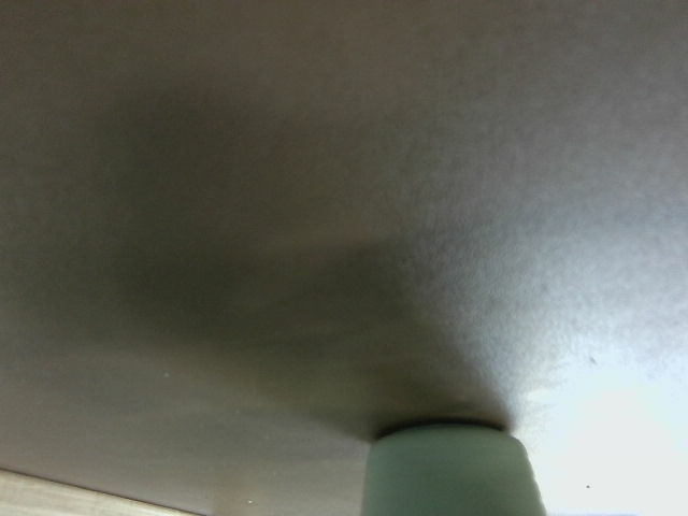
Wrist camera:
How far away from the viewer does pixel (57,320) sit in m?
0.106m
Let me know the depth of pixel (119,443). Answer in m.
0.197m
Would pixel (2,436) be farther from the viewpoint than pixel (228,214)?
yes
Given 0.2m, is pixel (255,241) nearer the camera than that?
yes
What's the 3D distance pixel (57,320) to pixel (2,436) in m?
0.127m
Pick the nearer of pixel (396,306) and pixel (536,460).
pixel (396,306)
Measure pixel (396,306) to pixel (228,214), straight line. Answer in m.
0.040m
